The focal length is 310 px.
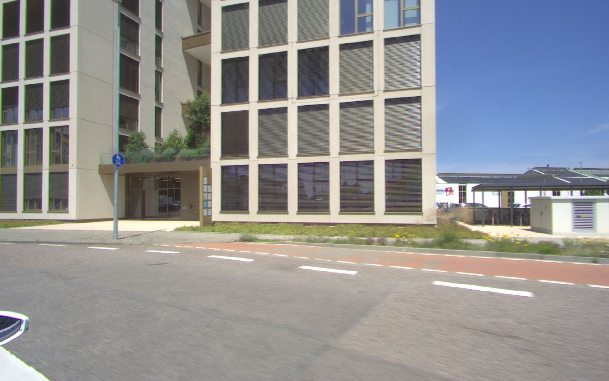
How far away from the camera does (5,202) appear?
26.4 m

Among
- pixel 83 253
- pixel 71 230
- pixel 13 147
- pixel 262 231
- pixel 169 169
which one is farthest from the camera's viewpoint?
pixel 13 147

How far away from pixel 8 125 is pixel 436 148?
33.8 m

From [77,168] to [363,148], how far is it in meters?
22.0

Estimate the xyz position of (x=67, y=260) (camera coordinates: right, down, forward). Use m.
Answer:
(-6.06, 1.56, 7.95)

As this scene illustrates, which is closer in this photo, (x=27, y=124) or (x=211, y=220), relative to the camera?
(x=211, y=220)

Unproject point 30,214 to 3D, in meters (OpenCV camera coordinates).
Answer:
(-22.41, 1.44, 25.46)

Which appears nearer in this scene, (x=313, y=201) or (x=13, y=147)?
(x=313, y=201)

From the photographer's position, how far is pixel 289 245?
10.8 m

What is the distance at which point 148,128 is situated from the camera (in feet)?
99.7

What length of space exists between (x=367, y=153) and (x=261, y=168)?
278 inches

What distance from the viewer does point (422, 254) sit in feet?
29.4

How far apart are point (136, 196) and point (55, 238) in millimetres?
17067

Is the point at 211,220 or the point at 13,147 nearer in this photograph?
the point at 211,220

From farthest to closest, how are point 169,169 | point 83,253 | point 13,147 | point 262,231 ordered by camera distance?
1. point 13,147
2. point 169,169
3. point 262,231
4. point 83,253

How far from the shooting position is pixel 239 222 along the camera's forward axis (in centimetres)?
1946

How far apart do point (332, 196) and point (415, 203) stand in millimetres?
4843

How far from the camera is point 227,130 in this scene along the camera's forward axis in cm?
2125

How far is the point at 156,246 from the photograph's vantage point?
1080cm

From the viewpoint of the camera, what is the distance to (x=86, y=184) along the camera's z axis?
24864 mm

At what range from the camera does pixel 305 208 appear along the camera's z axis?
19920mm

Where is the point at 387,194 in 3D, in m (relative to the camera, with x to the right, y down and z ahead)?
(4.94, -0.10, 18.60)

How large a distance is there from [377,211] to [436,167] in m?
4.10
